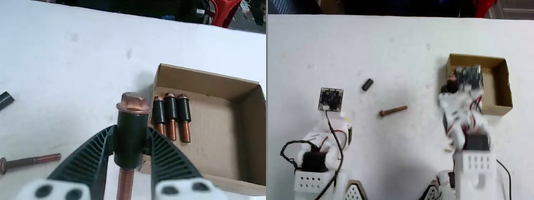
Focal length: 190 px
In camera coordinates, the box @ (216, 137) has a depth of 279 mm.
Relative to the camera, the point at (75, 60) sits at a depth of 336 mm.
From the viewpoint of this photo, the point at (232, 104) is 310 mm away.
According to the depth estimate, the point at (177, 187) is 76 mm from the camera.
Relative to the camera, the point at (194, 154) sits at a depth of 264 mm.
